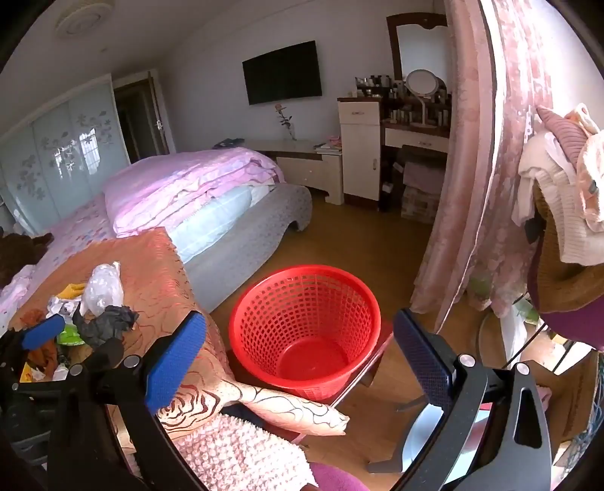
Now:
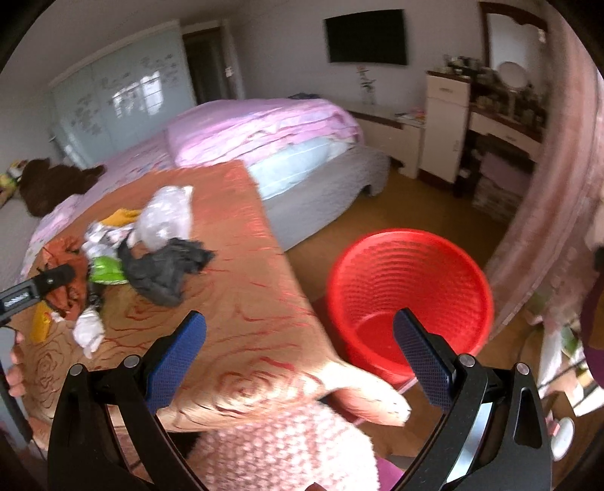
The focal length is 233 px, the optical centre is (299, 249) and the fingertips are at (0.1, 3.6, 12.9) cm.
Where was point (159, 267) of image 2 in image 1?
[101, 328]
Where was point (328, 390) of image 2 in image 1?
[224, 402]
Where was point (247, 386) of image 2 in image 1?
[169, 404]
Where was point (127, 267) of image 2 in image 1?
[81, 330]
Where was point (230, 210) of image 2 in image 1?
[151, 276]
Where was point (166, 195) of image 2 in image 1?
[100, 273]
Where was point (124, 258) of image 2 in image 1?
[78, 324]
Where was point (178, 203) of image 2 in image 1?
[110, 277]
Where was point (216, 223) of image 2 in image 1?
[141, 288]
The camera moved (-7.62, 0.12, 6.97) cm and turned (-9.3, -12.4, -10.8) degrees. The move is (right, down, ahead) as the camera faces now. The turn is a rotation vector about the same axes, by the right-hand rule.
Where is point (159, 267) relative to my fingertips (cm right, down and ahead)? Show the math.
Same point in image 1: (101, 328)
Lens distortion: too large to triangulate
Estimated depth: about 17.5 cm
Right of the camera: about -12.2 cm
Down from the camera: about 1.6 cm
From the fingertips = (right, down, depth) - fingertips = (-12.2, 1.6, 17.5) - (0.1, 3.6, 12.9) = (-12.3, -2.0, 4.6) cm
Between the fingers? no
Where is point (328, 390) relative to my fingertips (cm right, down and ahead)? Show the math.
Same point in image 1: (224, 402)
Lens distortion: too large to triangulate
Estimated depth: about 15.1 cm
Right of the camera: about 2.1 cm
Down from the camera: about 10.6 cm
From the fingertips = (right, down, depth) - fingertips = (2.1, 10.6, 15.1) - (0.1, 3.6, 12.9) = (2.0, 7.0, 2.2) cm
Between the fingers? no
